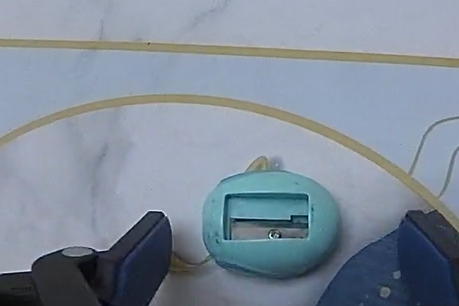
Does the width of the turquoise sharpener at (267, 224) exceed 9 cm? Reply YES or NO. NO
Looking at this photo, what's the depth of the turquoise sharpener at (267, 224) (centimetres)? Its depth is about 15.1 cm.
